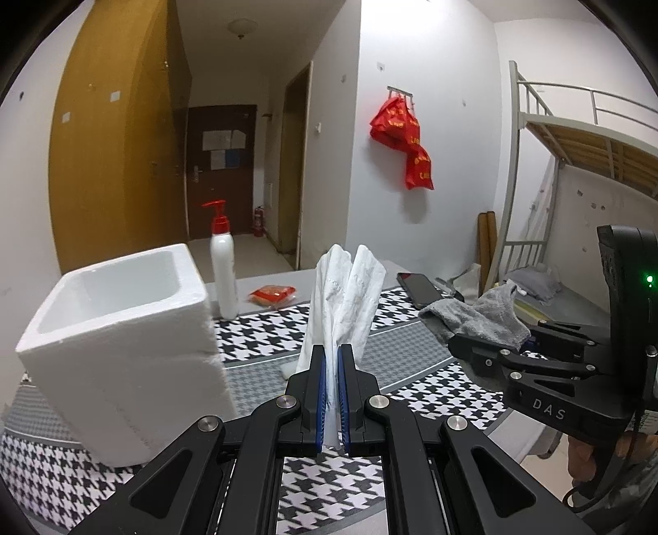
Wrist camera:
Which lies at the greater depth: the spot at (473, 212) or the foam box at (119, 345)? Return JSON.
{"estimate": "spot at (473, 212)"}
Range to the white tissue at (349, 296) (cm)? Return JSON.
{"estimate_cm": 13.8}
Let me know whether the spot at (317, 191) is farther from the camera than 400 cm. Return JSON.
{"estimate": false}
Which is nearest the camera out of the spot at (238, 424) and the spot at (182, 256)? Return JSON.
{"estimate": "spot at (238, 424)"}
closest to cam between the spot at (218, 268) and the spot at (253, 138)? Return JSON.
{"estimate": "spot at (218, 268)"}
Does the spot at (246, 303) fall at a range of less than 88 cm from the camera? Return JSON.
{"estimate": true}
